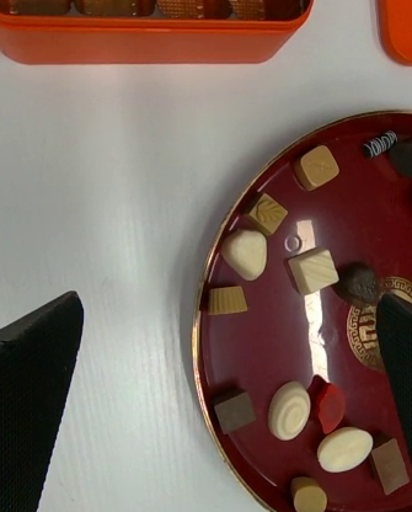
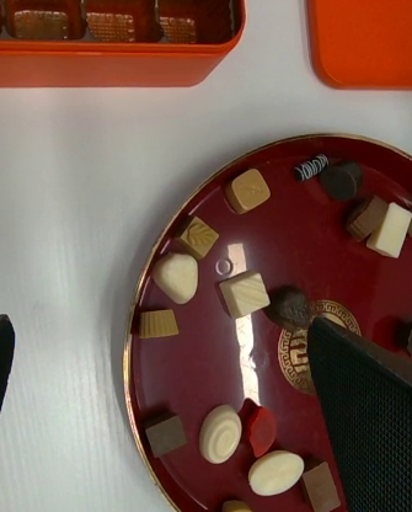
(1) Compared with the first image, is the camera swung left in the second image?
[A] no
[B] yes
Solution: [A] no
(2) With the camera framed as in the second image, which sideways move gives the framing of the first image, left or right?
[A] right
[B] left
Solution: [B] left
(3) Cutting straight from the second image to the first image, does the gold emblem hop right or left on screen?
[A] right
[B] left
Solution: [A] right
